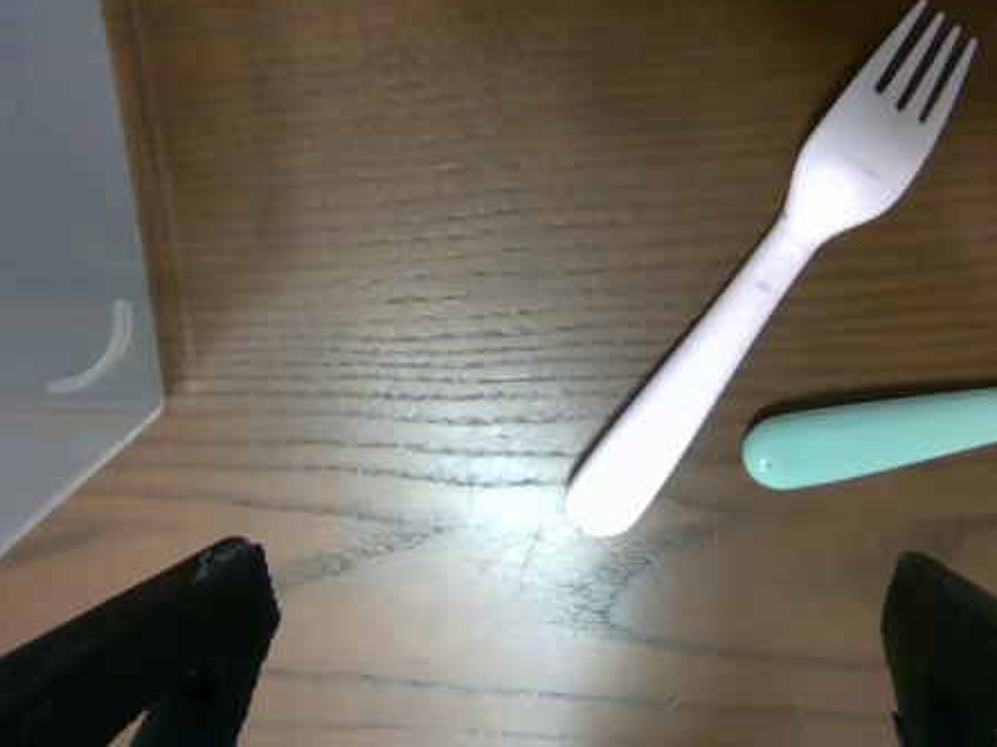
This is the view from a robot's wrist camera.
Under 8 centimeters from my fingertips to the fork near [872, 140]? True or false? false
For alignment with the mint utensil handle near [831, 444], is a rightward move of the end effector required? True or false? true
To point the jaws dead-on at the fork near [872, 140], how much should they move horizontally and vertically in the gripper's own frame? The sideways and vertical offset from the gripper's axis to the fork near [872, 140] is 6.9 centimeters to the right and 4.3 centimeters up.
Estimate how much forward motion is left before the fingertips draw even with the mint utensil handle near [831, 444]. About 9.8 centimeters along the axis.
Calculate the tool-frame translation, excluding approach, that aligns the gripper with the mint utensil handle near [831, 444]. You'd move 7.2 centimeters to the right and 3.8 centimeters down.
